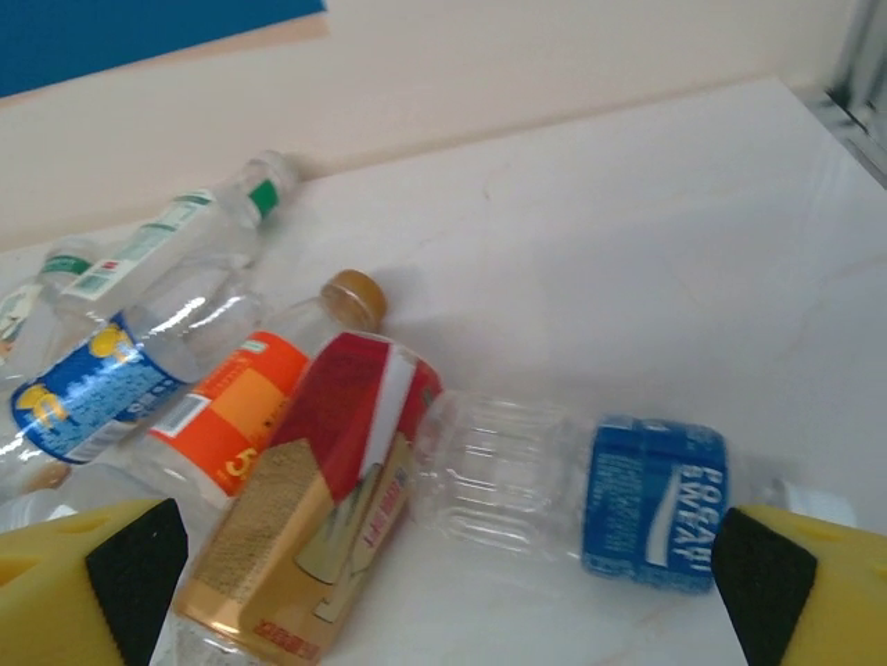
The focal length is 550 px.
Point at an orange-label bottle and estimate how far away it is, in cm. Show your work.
Pixel: (223, 423)
Edge pixels: (192, 462), (287, 342)
Apparent size = √((287 - 192)² + (462 - 342)²) = 153 px
Physical size ≈ 7.4 cm
Distance from the camera = focal length × physical size / apparent size = 550 × 7.4 / 153 = 26.6 cm
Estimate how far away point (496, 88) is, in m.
0.437
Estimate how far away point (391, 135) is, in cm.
46.6
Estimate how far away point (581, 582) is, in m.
0.234
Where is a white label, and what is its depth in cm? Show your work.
Pixel: (153, 235)
Edge pixels: (79, 296), (207, 190)
Apparent size = √((207 - 79)² + (296 - 190)²) = 166 px
Physical size ≈ 11.4 cm
Distance from the camera = focal length × physical size / apparent size = 550 × 11.4 / 166 = 37.8 cm
